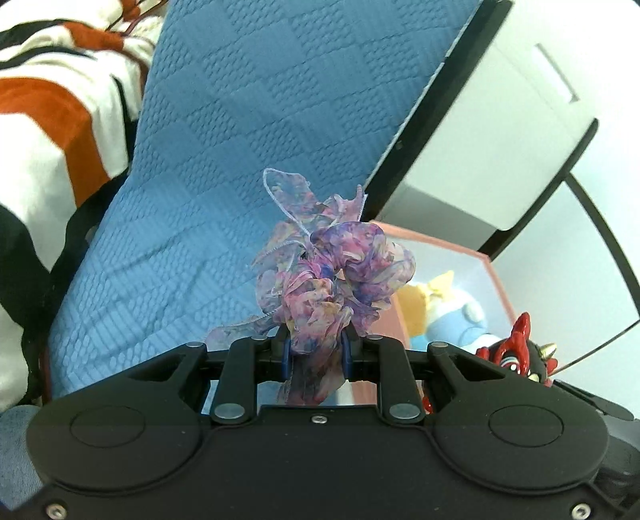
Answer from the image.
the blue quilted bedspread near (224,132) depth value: 355 millimetres
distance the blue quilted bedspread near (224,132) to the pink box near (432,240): 353 millimetres
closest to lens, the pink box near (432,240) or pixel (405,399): pixel (405,399)
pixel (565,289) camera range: 435 millimetres
